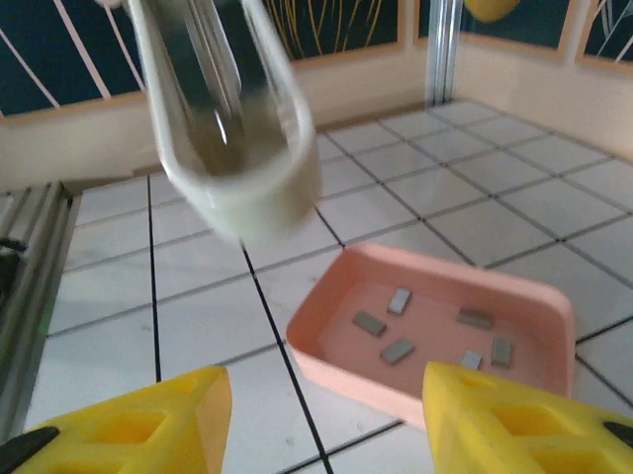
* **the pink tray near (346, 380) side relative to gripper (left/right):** Right
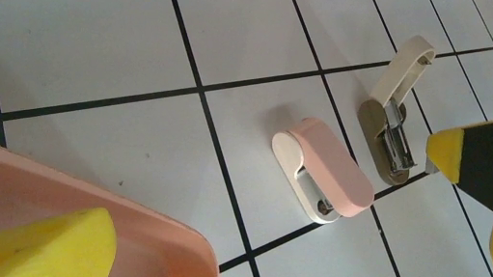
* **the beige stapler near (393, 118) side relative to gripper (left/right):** Right
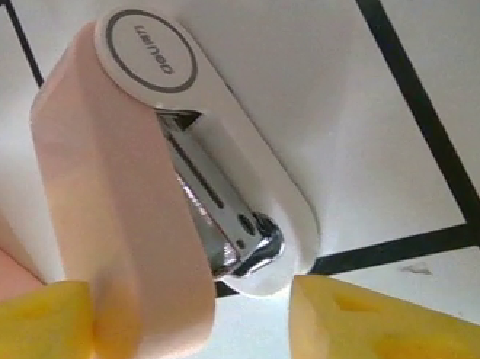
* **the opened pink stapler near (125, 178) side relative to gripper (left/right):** Left
